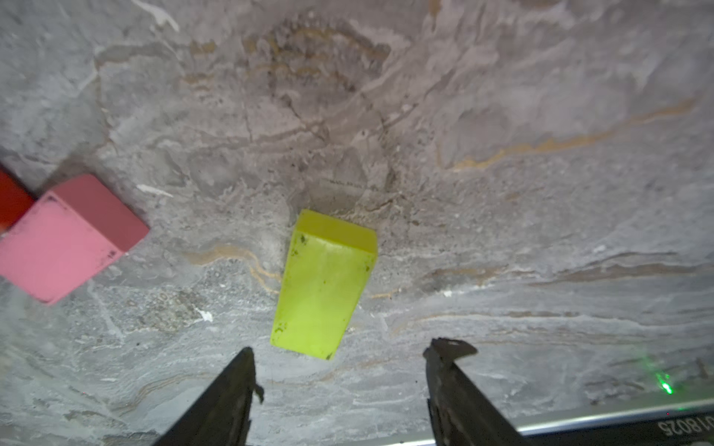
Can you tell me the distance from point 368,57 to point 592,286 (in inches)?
4.66

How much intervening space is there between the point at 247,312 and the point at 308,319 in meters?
0.041

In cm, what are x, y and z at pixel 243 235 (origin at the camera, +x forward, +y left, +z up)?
(10.1, 4.0, -0.6)

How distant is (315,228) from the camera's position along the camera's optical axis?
85mm

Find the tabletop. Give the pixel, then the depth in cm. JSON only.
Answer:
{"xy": [502, 193], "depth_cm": 8.4}

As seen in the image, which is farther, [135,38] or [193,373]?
[193,373]

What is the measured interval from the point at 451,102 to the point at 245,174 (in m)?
0.070

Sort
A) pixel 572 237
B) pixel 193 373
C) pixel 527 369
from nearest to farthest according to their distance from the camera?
pixel 572 237 < pixel 527 369 < pixel 193 373

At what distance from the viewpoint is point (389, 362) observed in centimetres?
13.3

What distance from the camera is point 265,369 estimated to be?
0.478 ft

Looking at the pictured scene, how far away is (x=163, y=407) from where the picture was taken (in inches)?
7.00

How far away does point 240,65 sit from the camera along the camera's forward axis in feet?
0.237

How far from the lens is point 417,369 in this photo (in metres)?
0.134

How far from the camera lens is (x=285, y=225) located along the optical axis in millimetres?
97

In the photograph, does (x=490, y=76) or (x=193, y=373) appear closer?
(x=490, y=76)

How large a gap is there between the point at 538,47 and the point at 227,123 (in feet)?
0.297

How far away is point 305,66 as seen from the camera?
2.80 inches

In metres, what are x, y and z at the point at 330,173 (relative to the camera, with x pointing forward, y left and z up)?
(0.086, 0.004, 0.015)

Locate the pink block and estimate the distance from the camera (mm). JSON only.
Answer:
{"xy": [65, 238], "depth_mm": 90}
